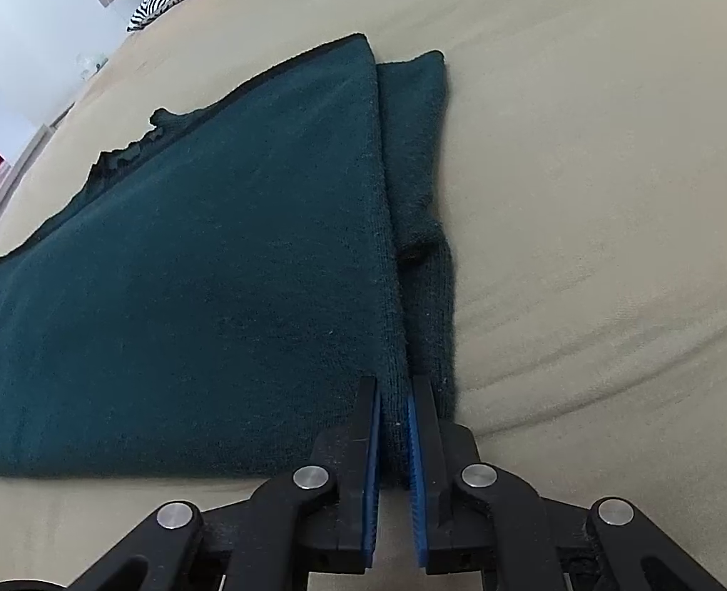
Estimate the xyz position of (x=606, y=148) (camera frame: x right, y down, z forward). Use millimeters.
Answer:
(86, -53, 135)

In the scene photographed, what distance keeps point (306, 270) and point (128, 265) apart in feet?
0.42

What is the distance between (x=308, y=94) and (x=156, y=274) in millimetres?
131

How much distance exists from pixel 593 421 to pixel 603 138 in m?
0.10

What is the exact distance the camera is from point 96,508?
0.542ft

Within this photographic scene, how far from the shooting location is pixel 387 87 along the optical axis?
21.5 cm

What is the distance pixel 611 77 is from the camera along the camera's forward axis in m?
0.15

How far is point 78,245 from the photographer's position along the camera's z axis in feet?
0.90

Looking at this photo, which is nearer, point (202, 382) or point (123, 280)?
point (202, 382)

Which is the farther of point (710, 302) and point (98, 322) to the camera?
point (98, 322)

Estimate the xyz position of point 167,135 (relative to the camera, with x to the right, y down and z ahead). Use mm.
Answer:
(-158, -125, 313)

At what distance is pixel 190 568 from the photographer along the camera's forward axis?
0.06m

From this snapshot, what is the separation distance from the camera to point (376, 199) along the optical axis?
0.16 metres

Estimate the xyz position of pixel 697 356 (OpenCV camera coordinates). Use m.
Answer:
(0.084, 0.016, 0.089)

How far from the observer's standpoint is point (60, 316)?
23.8cm

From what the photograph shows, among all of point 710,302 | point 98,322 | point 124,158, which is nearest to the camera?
point 710,302

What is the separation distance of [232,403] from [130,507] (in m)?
0.07

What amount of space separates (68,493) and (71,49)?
6.971ft

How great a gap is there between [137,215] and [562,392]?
0.830ft

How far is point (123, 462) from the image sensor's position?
16.6 centimetres

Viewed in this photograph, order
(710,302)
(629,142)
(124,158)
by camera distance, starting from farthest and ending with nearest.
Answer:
(124,158) → (629,142) → (710,302)

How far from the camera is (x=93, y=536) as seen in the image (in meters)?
0.16

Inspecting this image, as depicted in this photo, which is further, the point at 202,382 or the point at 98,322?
the point at 98,322
